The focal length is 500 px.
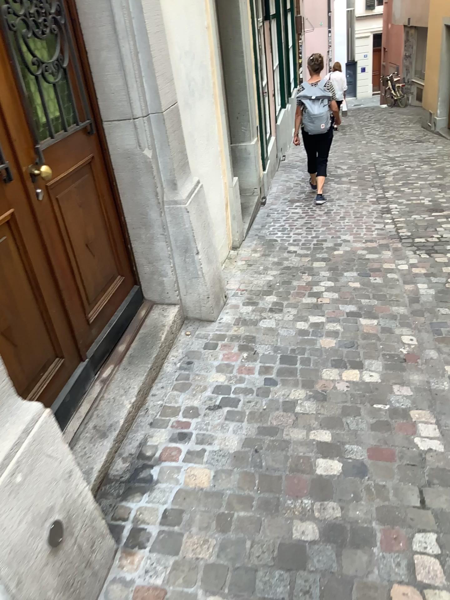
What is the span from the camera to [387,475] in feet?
6.30

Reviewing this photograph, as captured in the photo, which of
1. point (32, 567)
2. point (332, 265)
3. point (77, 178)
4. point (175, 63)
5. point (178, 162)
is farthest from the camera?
point (332, 265)

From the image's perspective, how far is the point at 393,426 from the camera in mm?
2162

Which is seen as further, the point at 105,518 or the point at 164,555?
the point at 105,518

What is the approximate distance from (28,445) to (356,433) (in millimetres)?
1383

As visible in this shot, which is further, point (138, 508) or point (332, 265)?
point (332, 265)

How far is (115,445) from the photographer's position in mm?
2148

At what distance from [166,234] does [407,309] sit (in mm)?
1601

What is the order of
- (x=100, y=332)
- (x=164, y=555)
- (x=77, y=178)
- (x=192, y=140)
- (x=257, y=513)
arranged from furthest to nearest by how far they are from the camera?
(x=192, y=140) → (x=100, y=332) → (x=77, y=178) → (x=257, y=513) → (x=164, y=555)

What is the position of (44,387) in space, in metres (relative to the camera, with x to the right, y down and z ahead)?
(-0.75, 0.39, 2.09)

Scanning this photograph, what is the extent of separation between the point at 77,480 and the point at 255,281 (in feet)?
7.90

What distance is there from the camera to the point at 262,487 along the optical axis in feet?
6.27

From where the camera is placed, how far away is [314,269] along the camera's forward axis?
12.8 ft

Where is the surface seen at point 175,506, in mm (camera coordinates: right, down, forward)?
(-180, 793, 1858)

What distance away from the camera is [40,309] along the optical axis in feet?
6.68

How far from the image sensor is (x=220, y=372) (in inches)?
103

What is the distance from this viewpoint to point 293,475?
6.41 feet

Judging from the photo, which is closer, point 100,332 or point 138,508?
point 138,508

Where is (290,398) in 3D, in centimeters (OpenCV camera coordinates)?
(32, 50, 240)

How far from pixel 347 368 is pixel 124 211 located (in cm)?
150

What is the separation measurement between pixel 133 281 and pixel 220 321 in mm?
589

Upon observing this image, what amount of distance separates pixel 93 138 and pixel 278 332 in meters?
1.49

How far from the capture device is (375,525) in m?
1.72
